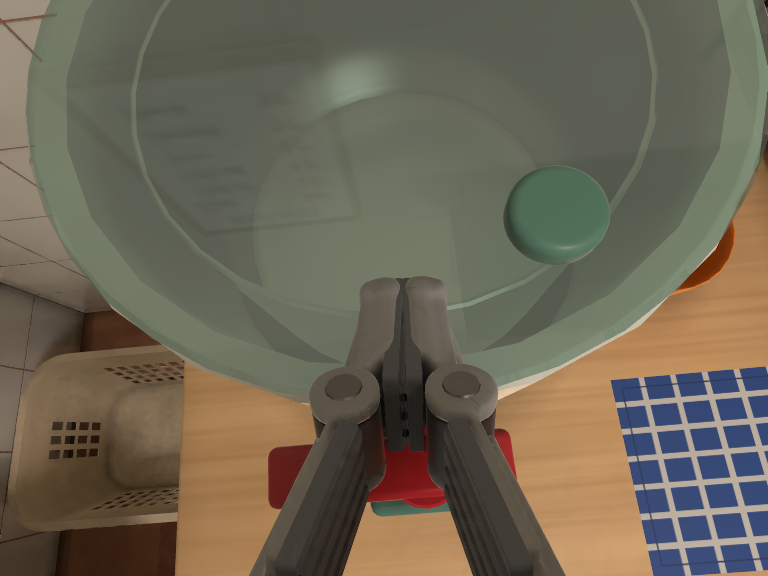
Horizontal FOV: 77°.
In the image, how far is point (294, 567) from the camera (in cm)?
7.0

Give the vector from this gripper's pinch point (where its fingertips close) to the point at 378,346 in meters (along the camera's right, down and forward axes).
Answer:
(-0.007, -0.001, -0.024)

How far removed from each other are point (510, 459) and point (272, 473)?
0.071 meters

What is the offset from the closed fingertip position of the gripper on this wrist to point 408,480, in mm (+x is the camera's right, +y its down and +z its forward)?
(1, 43, 6)

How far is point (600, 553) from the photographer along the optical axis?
450 mm

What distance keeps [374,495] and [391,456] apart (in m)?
0.012

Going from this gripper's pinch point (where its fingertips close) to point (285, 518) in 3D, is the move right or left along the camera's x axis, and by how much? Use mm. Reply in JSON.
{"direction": "left", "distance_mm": 21}

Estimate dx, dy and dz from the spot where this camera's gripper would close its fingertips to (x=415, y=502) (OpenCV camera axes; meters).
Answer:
(0.004, 0.049, 0.006)

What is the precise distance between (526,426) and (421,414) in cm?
41.8

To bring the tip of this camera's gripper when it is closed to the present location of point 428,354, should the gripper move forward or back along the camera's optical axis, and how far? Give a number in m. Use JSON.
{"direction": "back", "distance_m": 0.026}

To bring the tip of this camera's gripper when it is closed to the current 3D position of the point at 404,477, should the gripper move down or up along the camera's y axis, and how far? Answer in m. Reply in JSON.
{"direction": "down", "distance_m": 0.042}

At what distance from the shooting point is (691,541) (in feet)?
1.468

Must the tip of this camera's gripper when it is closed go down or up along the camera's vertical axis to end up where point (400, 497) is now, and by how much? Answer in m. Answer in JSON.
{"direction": "down", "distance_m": 0.048}

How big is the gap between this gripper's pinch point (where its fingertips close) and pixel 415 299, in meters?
0.013

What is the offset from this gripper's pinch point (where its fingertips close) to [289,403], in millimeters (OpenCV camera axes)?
(-106, 109, 376)

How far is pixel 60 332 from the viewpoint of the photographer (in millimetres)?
1370

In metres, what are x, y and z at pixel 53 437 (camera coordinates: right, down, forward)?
(-0.897, 0.406, 1.305)

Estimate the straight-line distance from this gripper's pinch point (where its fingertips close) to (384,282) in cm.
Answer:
1.7

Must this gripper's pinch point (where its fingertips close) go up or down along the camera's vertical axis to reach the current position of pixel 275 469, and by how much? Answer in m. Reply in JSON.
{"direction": "down", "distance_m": 0.041}

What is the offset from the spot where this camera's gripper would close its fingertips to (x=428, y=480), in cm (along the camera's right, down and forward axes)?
(0.7, 4.3, 0.6)
